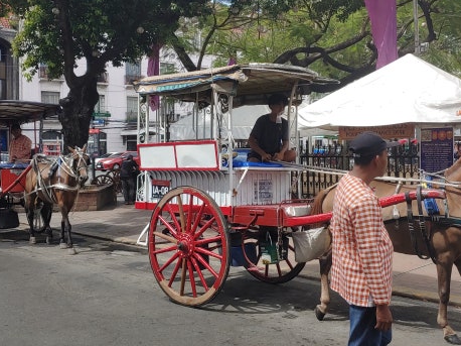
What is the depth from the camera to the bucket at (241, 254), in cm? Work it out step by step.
Edges: (230, 254), (258, 254)
Actual span across the view ~ 32.1 cm
Span in pixels = 258 - 230 = 28 px
Focal length ~ 560 px
Distance = focal length * actual span / span in pixels = 560 * 32.1 / 28 = 642.0 cm
